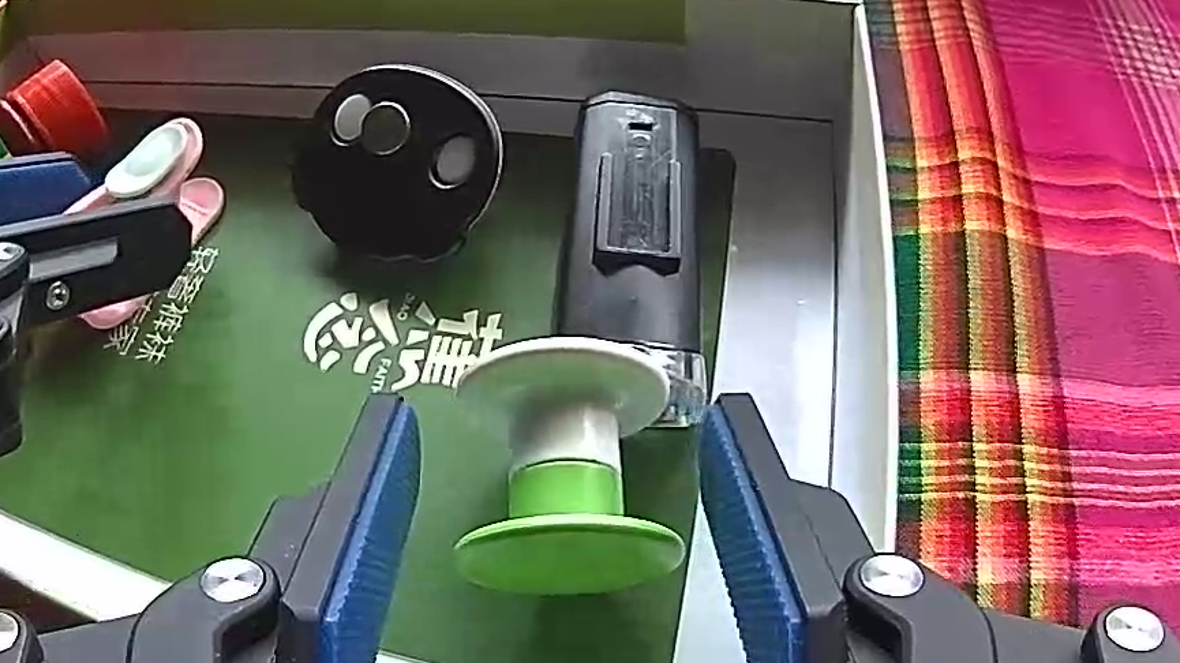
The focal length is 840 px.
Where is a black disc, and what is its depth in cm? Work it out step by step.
Location: (401, 157)
Edge pixels: (341, 248), (453, 80)
Size in pixels = √((453 − 341)² + (248 − 80)²) = 202 px
Real size ≈ 4.2 cm
Distance from the camera = focal length × real size / size in pixels = 840 × 4.2 / 202 = 17.5 cm
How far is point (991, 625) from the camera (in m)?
0.068
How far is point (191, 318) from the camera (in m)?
0.169
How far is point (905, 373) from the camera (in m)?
0.148
